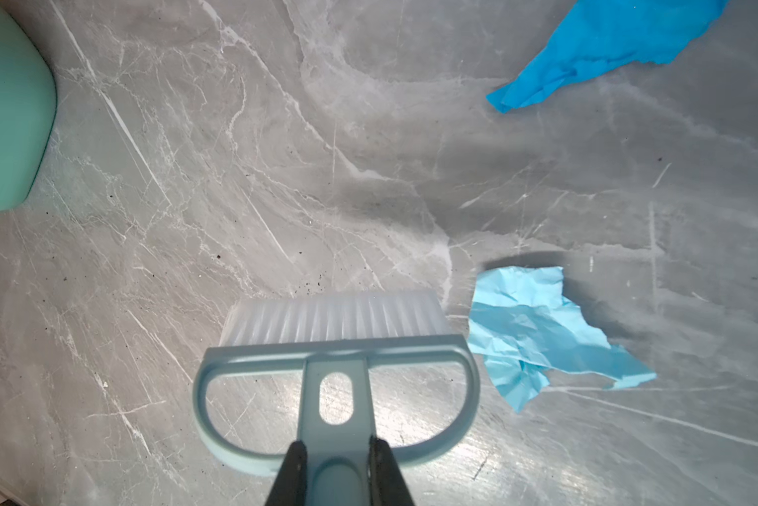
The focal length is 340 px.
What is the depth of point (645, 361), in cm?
16.7
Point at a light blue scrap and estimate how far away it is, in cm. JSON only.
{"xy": [530, 332], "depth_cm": 17.3}
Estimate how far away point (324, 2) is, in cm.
22.0
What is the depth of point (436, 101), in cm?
19.7
